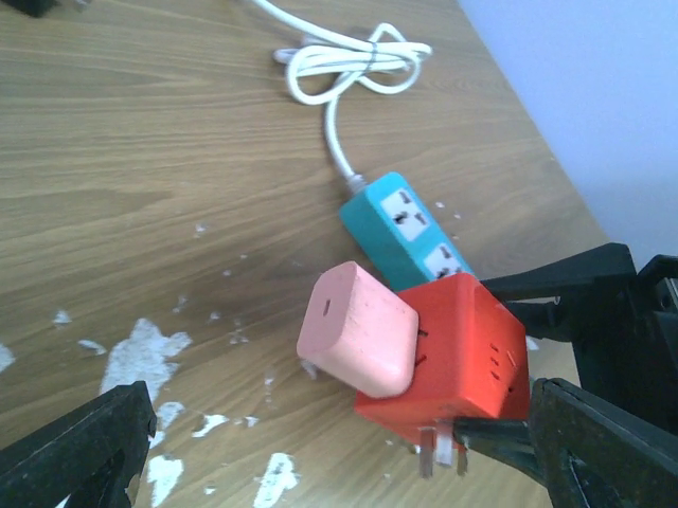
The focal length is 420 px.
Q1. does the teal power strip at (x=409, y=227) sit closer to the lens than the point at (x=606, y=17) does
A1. Yes

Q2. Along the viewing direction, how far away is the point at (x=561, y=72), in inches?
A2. 24.3 inches

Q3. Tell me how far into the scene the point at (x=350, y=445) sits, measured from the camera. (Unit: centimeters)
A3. 22.9 centimeters

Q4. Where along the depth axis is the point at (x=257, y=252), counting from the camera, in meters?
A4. 0.245 meters

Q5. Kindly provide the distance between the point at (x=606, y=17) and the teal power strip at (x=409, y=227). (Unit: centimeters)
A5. 52.7 centimeters

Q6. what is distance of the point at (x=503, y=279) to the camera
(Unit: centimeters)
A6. 20.0 centimeters

